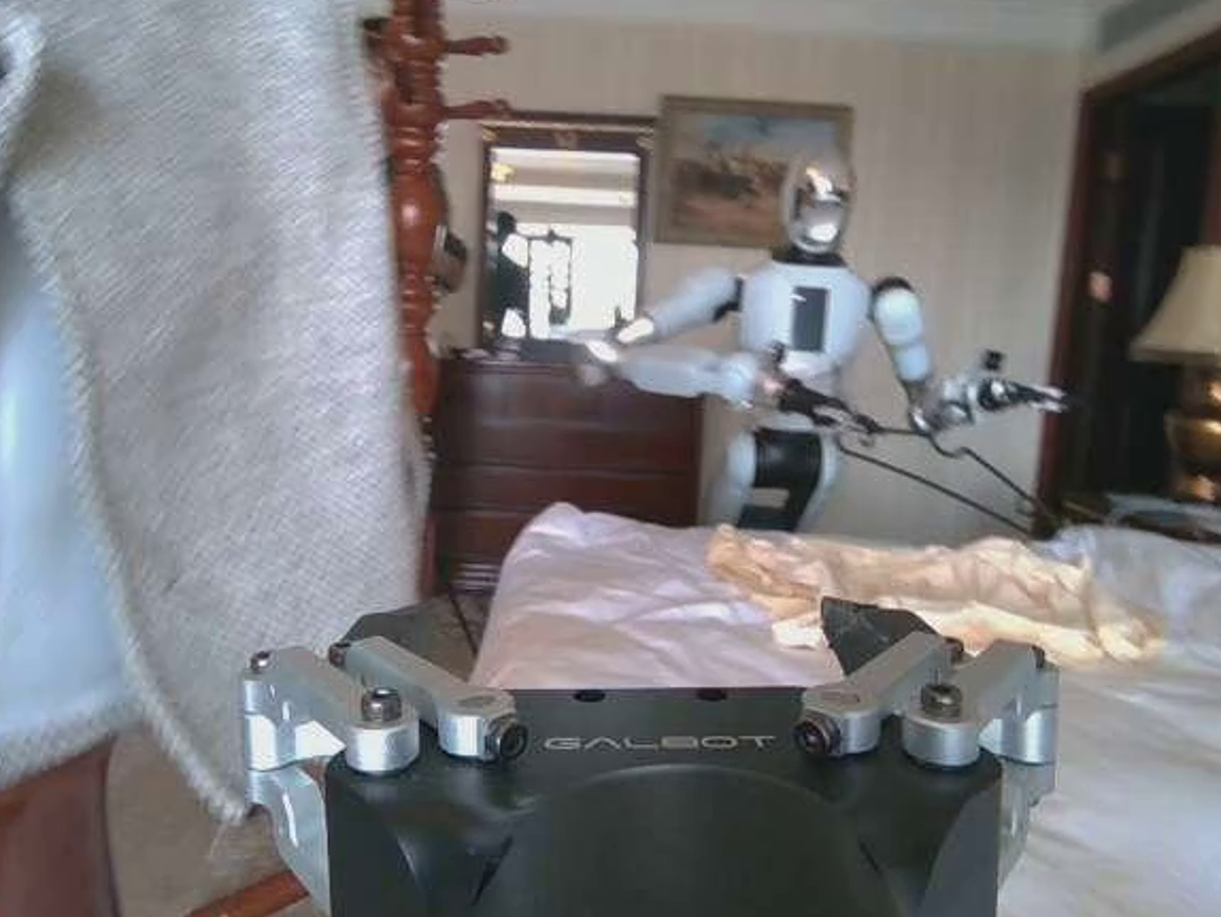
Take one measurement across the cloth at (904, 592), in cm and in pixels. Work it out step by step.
True span ~ 67.9 cm
Edge pixels: (730, 582), (1127, 607)
Apparent span = sqrt((1127 - 730)**2 + (607 - 582)**2) = 398 px
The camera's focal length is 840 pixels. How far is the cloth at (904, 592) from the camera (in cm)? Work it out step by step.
Depth = focal length * true span / apparent span = 840 * 67.9 / 398 = 143.3 cm
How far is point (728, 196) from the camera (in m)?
3.54
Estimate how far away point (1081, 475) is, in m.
3.57
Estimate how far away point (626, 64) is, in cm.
350.2
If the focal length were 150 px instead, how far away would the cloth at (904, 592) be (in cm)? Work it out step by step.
Depth = focal length * true span / apparent span = 150 * 67.9 / 398 = 25.6 cm
